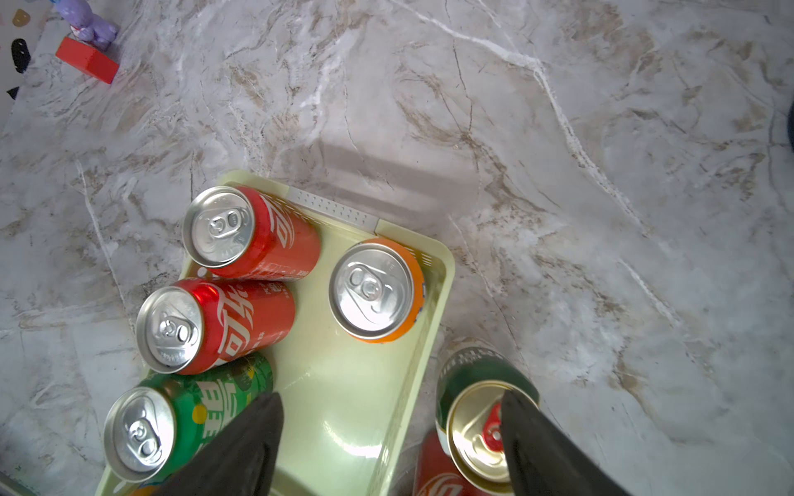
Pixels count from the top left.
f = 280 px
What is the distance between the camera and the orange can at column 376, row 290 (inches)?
6.7 inches.
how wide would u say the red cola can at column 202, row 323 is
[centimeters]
6.2 centimeters.
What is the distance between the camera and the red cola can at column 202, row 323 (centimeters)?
18.5 centimeters.
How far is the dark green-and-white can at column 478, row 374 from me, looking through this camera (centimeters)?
16.6 centimeters.
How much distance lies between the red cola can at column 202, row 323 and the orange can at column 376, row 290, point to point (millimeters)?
119 millimeters.
